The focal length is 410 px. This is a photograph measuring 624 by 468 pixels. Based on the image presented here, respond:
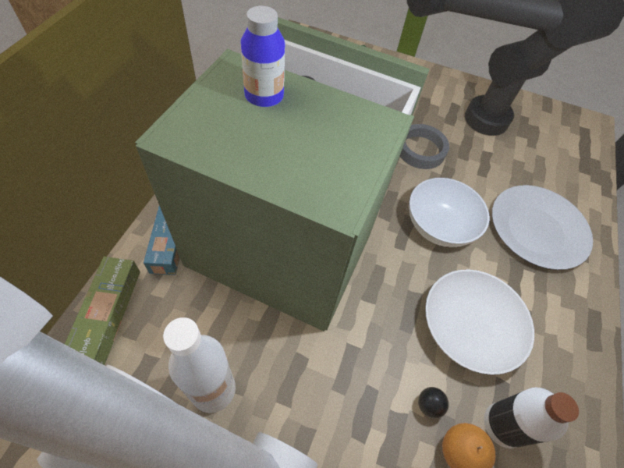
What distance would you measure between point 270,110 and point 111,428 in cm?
34.6

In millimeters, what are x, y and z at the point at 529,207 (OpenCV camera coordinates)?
(405, -50, 771)

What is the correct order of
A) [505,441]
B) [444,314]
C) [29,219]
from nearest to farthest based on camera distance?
1. [505,441]
2. [444,314]
3. [29,219]

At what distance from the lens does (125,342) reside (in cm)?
58.7

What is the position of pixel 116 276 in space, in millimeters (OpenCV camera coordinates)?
(-282, 61, 598)

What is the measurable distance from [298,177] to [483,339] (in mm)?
403

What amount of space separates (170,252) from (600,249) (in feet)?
2.416

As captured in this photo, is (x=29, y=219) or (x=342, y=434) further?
(x=29, y=219)

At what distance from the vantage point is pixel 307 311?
0.584 metres

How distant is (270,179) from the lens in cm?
42.1

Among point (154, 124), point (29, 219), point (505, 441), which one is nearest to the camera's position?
point (154, 124)

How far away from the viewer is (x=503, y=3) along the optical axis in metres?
0.659

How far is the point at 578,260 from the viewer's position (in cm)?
69.7

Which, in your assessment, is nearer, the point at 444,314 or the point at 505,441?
the point at 505,441

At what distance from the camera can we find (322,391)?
22.53 inches

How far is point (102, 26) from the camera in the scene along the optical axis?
901 millimetres

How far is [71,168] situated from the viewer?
960mm

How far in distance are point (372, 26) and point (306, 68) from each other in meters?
1.855

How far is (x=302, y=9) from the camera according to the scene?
2.247m

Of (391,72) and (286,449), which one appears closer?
(286,449)

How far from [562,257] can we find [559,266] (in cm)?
3.1

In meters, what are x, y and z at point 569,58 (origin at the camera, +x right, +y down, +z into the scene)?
(1.370, -0.935, 2.202)

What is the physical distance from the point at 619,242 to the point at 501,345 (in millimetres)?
1314
